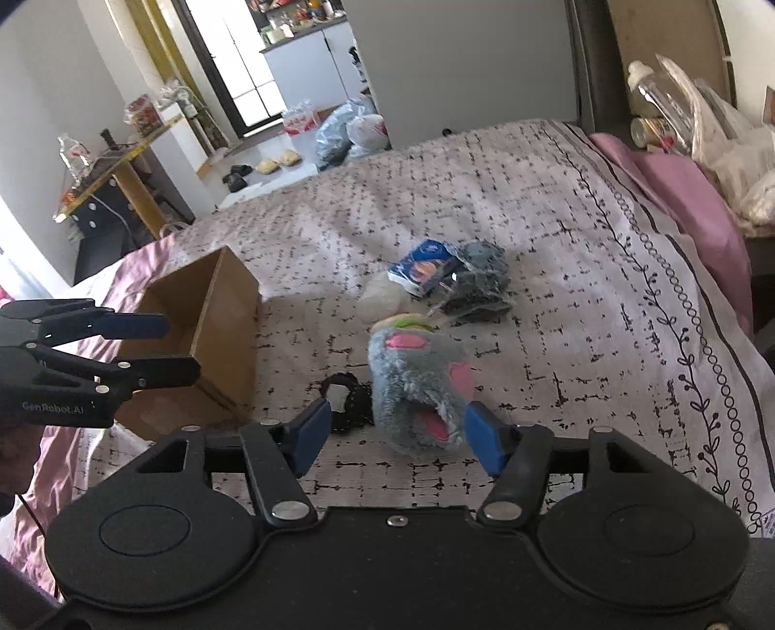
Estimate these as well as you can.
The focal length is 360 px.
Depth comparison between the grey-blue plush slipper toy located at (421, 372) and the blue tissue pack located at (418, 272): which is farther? blue tissue pack
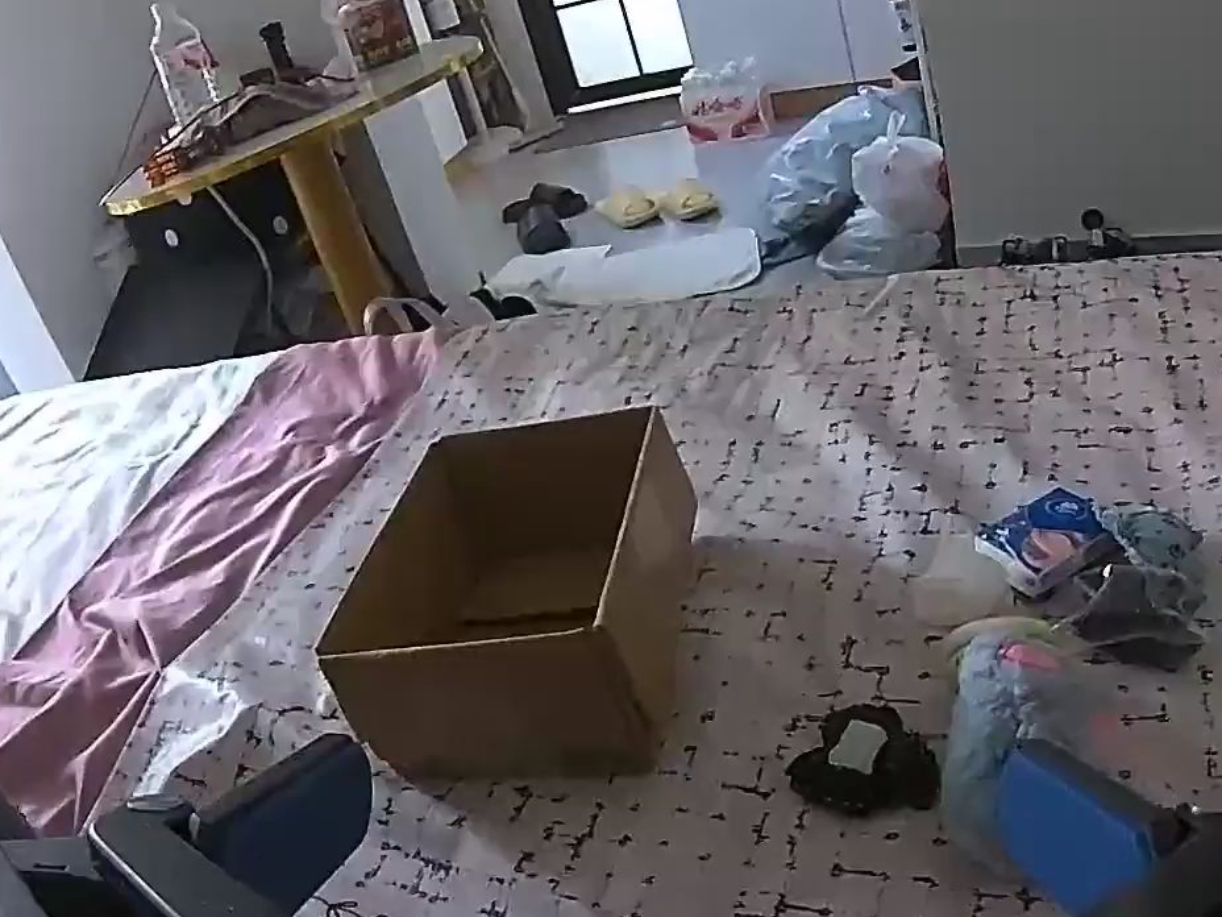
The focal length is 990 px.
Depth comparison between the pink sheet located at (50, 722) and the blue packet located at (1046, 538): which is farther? pink sheet
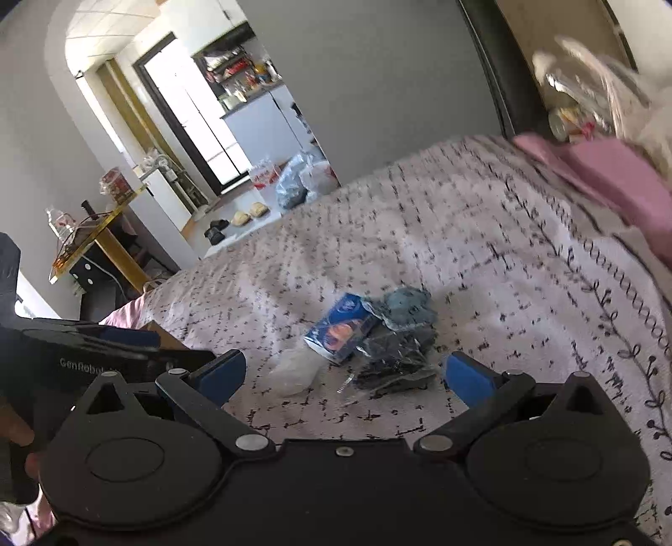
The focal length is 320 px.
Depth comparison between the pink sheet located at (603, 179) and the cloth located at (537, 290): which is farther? pink sheet
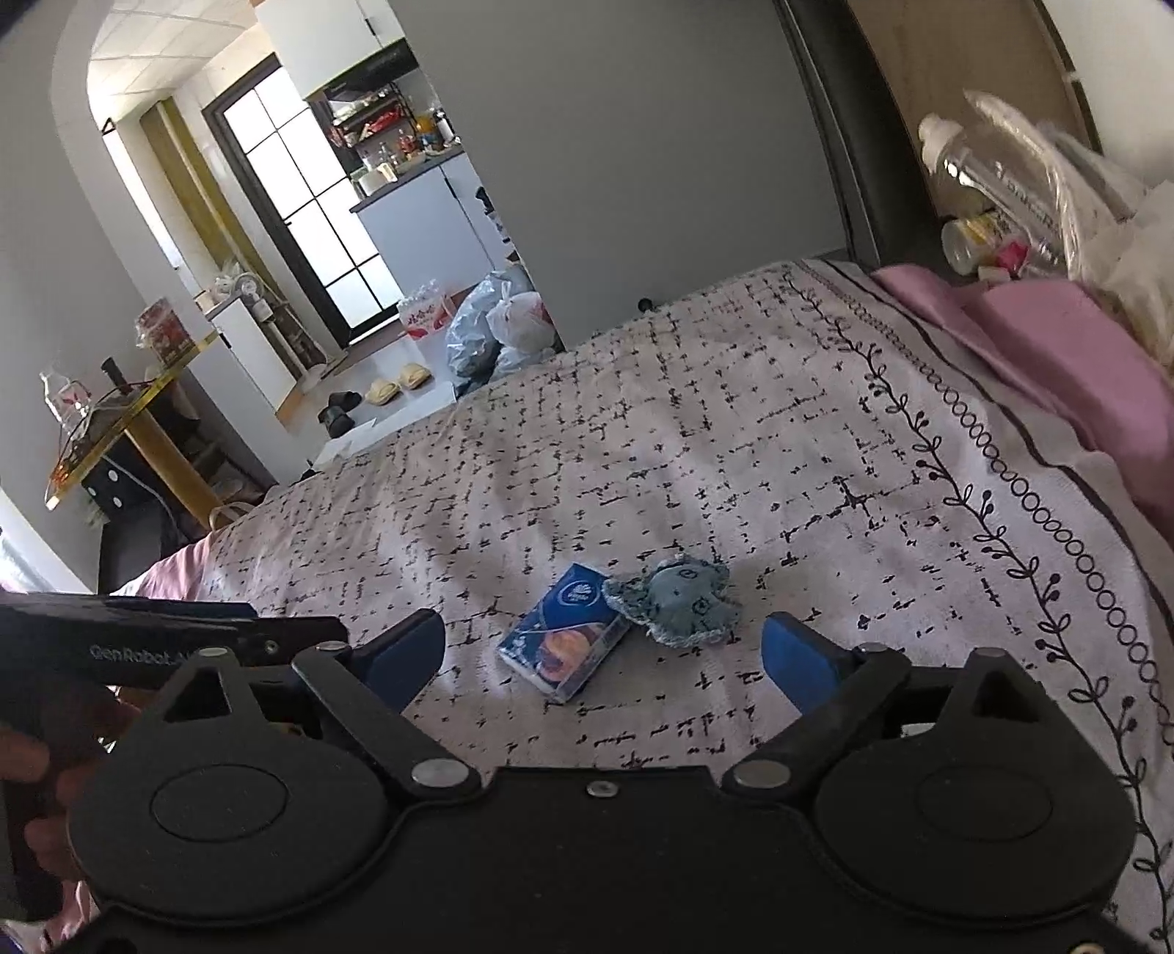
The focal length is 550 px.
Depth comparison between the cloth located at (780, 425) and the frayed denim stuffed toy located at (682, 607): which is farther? cloth
